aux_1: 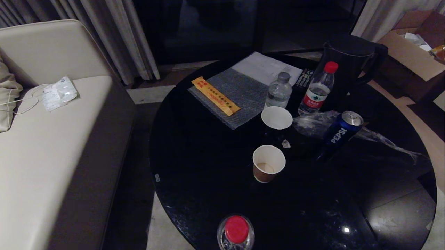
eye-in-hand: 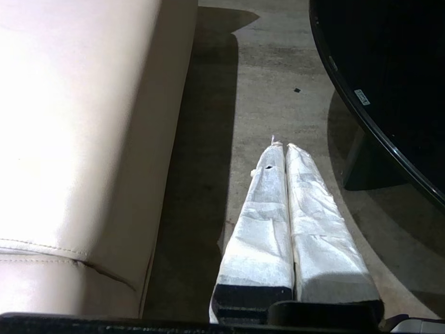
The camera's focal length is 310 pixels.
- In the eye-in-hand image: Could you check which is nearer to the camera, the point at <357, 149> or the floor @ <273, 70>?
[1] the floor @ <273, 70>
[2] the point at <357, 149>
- 2
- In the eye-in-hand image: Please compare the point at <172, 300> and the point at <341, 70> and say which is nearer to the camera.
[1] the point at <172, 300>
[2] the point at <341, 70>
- 2
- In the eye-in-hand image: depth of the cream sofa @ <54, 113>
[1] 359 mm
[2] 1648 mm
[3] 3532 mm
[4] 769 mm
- 1
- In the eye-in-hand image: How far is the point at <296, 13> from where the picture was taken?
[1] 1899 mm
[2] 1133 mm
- 2
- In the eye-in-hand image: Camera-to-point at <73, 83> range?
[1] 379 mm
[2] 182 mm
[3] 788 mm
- 1
